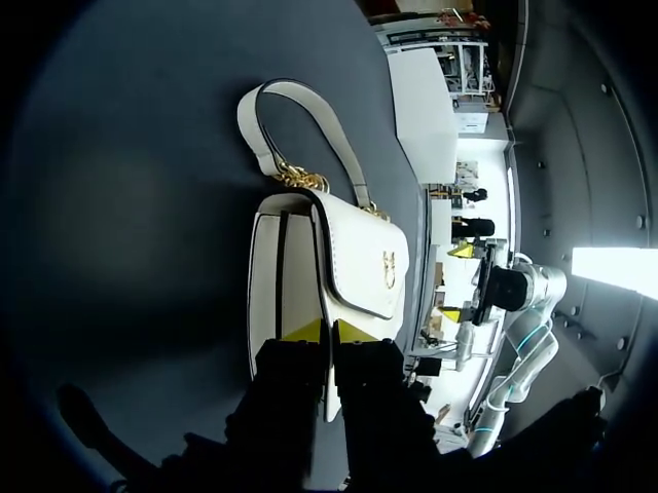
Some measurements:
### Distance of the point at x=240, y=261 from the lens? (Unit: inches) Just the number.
4.9

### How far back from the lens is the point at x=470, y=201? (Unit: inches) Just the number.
167.5

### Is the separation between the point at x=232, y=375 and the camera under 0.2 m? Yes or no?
Yes

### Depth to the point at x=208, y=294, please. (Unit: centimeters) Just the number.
10.6

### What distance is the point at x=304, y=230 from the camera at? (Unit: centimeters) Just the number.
12.0

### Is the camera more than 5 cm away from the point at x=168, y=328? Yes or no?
Yes

